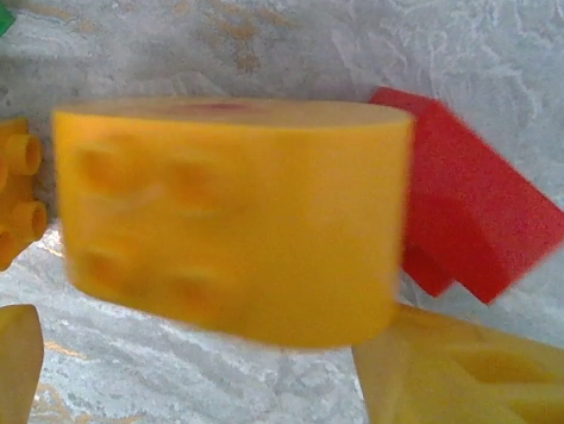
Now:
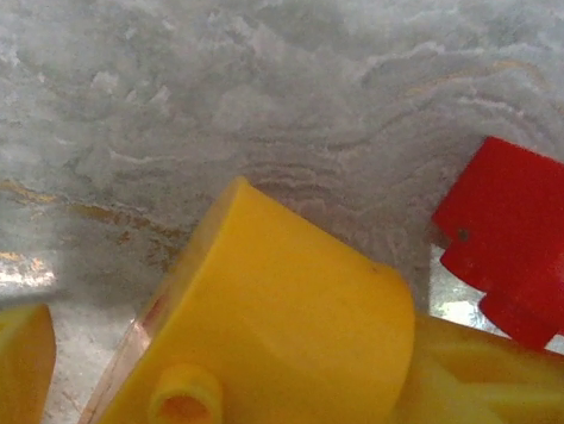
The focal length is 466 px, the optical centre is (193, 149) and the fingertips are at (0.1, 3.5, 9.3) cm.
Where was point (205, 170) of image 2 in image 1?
out of view
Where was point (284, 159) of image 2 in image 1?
out of view
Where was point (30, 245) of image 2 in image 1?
[83, 5]
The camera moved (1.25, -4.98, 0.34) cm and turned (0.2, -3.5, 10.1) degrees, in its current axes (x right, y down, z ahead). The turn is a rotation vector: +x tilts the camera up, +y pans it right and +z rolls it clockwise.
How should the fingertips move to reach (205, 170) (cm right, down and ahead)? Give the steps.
Same point in image 1: out of view, so can't triangulate
Estimated depth: about 9.4 cm
Right of the camera = (x - centre x) * depth / focal length = (205 - 193) * 9.4 / 466 = 0.2 cm
Down from the camera = (y - centre y) * depth / focal length = (170 - 149) * 9.4 / 466 = 0.4 cm
Offset = (right, down, depth) - fingertips = (0.2, 0.4, 9.4) - (0.1, 3.5, 9.3) = (0.1, -3.1, 0.1) cm
Would closing now pinch that exact spot? no
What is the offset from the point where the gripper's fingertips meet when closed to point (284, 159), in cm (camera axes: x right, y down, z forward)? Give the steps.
Same point in image 1: out of view, so can't triangulate
Estimated depth: about 9.2 cm
Right of the camera = (x - centre x) * depth / focal length = (284 - 193) * 9.2 / 466 = 1.8 cm
Down from the camera = (y - centre y) * depth / focal length = (159 - 149) * 9.2 / 466 = 0.2 cm
Offset = (right, down, depth) - fingertips = (1.8, 0.2, 9.2) - (0.1, 3.5, 9.3) = (1.7, -3.3, -0.1) cm
Would closing now pinch that exact spot? no
